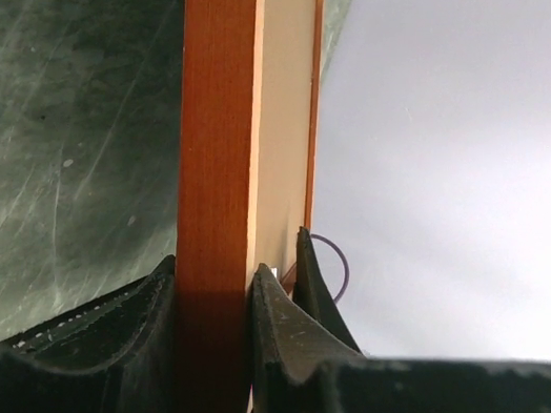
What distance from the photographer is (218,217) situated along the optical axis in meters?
0.12

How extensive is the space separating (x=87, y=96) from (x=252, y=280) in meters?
0.23

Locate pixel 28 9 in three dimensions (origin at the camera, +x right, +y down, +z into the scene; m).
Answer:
(-0.133, -0.106, 0.234)

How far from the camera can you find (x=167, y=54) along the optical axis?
1.168 ft

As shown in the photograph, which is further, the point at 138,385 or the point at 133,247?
the point at 133,247

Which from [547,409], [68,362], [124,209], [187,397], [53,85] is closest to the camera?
[547,409]

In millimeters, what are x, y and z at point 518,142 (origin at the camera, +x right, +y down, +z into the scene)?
(360, -95, 704)

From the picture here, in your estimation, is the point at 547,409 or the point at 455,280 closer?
the point at 547,409

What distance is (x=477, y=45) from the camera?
0.70m

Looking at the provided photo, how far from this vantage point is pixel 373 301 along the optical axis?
2.712 ft

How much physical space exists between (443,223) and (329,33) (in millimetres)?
352

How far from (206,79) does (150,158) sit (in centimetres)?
28.7

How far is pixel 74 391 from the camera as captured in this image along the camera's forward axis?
4.4cm

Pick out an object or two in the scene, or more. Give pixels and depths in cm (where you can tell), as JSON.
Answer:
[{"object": "reddish-brown rail", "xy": [215, 149], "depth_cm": 11.7}, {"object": "backing", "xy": [283, 118]}]

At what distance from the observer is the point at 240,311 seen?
11.9 cm

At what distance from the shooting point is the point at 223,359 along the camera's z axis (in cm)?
12.0

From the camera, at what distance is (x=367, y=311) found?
2.737 ft

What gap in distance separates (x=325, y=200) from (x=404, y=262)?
0.17 metres
